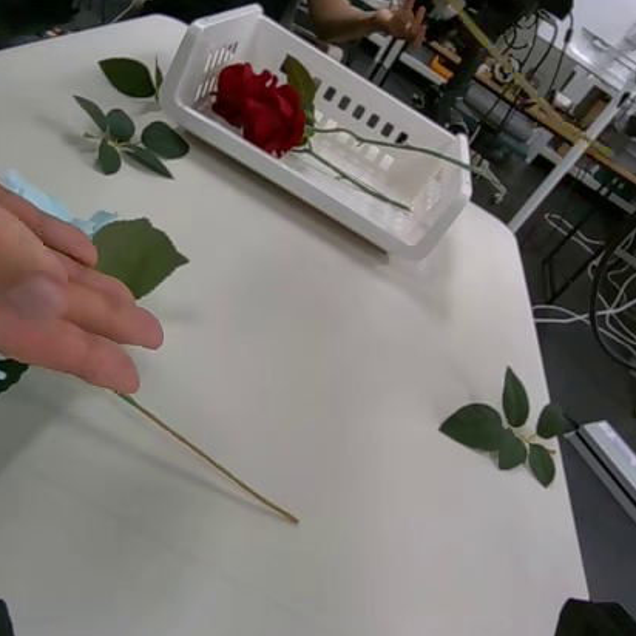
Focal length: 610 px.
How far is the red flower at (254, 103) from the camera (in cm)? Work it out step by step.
Actual size ≈ 12.7 cm
Edges: (218, 80), (303, 135)
Apparent size = √((303 - 218)² + (135 - 80)²) = 101 px
Distance from the camera = focal length × actual size / apparent size = 610 × 12.7 / 101 = 76.7 cm
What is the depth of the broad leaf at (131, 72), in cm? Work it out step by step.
Actual size ≈ 4.4 cm
Edges: (116, 88), (141, 63)
Apparent size = √((141 - 116)² + (88 - 63)²) = 35 px
Distance from the camera = focal length × actual size / apparent size = 610 × 4.4 / 35 = 76.7 cm
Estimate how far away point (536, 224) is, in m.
4.105
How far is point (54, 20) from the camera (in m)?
2.299
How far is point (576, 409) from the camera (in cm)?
252.9
